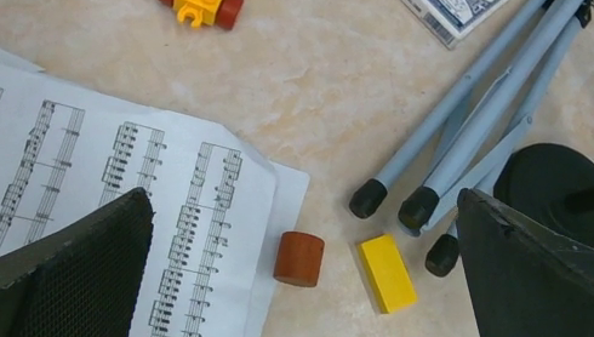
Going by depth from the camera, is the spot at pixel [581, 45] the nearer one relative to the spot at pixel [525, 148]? nope
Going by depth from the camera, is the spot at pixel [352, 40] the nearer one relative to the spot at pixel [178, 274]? nope
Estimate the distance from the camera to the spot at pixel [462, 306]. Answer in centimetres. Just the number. 38.3
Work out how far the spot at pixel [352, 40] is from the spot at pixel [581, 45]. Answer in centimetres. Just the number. 24.3
